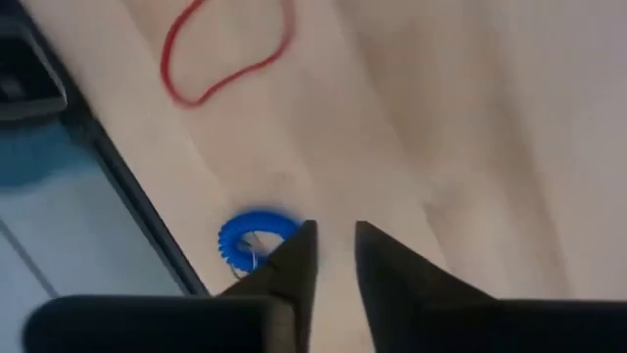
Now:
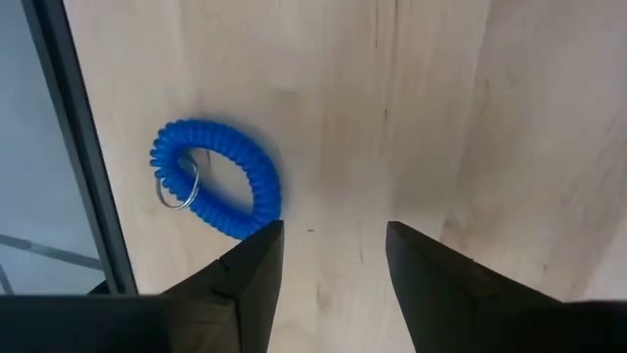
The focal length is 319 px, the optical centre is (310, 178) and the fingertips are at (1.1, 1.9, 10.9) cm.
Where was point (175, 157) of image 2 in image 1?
[235, 245]
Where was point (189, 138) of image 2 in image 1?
[238, 229]
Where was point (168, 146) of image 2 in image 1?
[228, 240]
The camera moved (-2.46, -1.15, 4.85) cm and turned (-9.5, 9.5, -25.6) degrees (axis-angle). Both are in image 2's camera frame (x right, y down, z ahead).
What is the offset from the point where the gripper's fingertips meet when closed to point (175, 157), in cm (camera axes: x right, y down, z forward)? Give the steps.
In image 1: (235, 245)
Lens distortion: small, but the point shifts too little to triangulate reliably
Estimated depth ≈ 13.0 cm
Right of the camera = (x − centre x) × depth / focal length = (175 − 310) × 13.0 / 319 = -5.5 cm
Down from the camera = (y − centre y) × depth / focal length = (157 − 178) × 13.0 / 319 = -0.9 cm
From the fingertips = (right, down, depth) − fingertips = (-5.5, -0.9, 13.0) − (1.1, 1.9, 10.9) = (-6.6, -2.8, 2.1) cm
Would the fingertips close on that exact spot? no
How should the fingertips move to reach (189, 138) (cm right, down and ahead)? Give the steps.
In image 1: (238, 229)
Lens distortion: small
With the camera's turn undone = (238, 229) rotated by (9.5, -9.5, 25.6) degrees = (178, 129)
Parallax in x = 178 − 189 = -11 px
Pixels from centre = 178 − 310 = -132 px
Depth = (focal length × move right − pixels from centre × move ahead) / parallax = (319 × (-2.46) − (-132) × 4.85) / (-11) = (-784.74 − (-640.2)) / (-11) = -144.54 / (-11) = 13.1 cm
Right of the camera = (x − centre x) × depth / focal length = (189 − 310) × 13.1 / 319 = -5.0 cm
Down from the camera = (y − centre y) × depth / focal length = (138 − 178) × 13.1 / 319 = -1.6 cm
From the fingertips = (right, down, depth) − fingertips = (-5.0, -1.6, 13.1) − (1.1, 1.9, 10.9) = (-6.1, -3.5, 2.2) cm
Would the fingertips close on that exact spot? no
